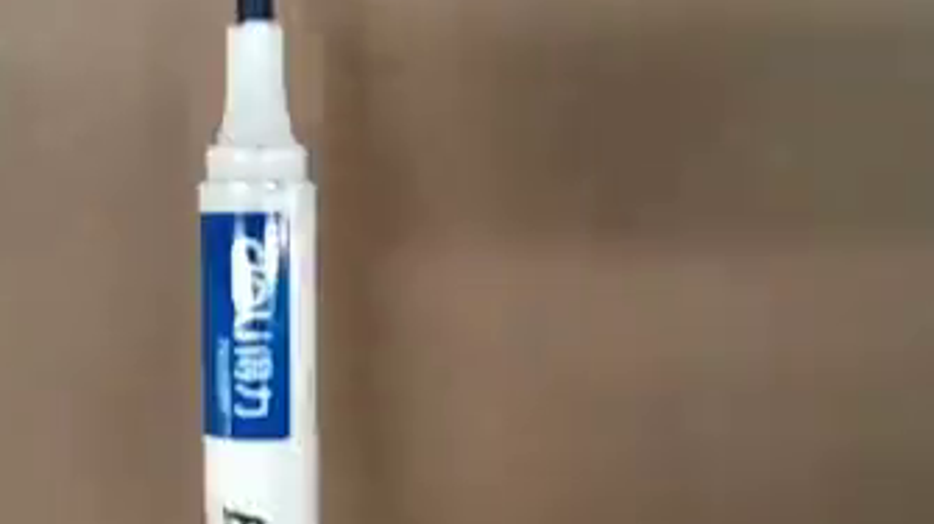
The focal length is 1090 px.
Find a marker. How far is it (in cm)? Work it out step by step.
Location: (260, 478)
Opposite edges: (203, 481), (317, 480)
Size in the image = √((317 - 203)² + (481 - 480)²) = 114 px
Actual size ≈ 1.5 cm
Depth = focal length × actual size / size in the image = 1090 × 1.5 / 114 = 14.3 cm
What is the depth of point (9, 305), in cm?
17.1
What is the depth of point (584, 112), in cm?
15.2
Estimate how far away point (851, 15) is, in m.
0.145
